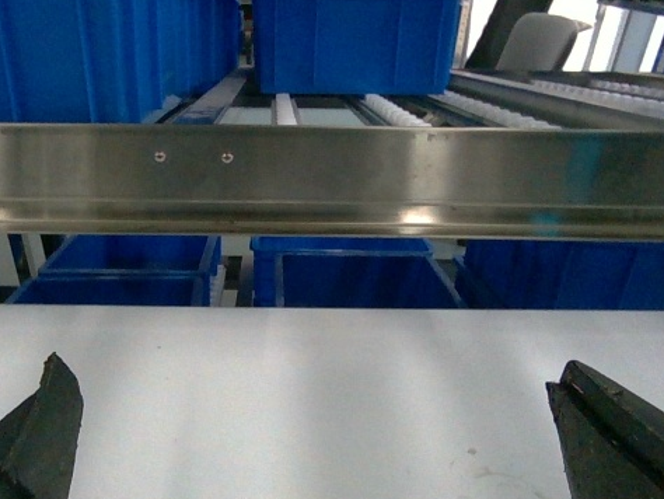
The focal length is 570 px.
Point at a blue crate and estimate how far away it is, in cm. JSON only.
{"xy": [315, 48], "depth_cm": 92.0}
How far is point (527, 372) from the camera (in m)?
0.494
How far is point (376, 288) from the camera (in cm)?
126.2
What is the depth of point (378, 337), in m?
0.534
